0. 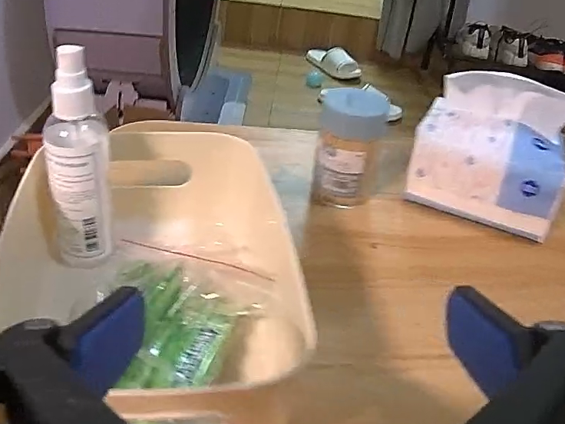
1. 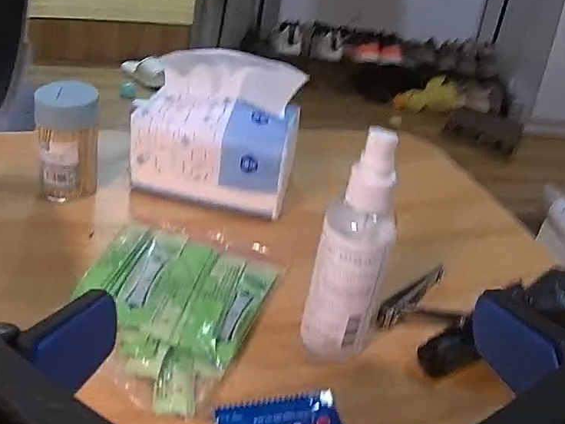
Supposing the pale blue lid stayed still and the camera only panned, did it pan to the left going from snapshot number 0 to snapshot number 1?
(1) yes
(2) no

2

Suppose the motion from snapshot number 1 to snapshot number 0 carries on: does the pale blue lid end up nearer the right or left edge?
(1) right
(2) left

1

